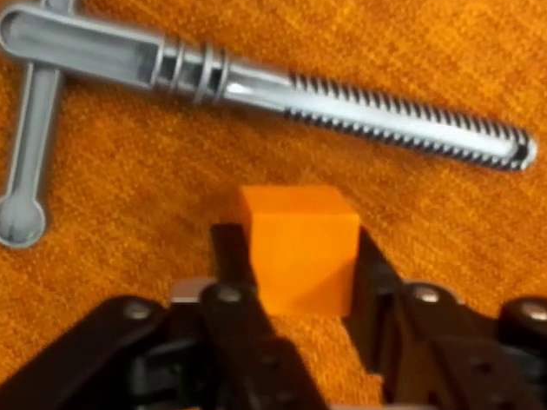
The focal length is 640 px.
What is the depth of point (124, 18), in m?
0.167
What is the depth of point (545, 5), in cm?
17.6
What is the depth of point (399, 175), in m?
0.185
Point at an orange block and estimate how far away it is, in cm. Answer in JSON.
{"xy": [300, 220], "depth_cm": 14.8}
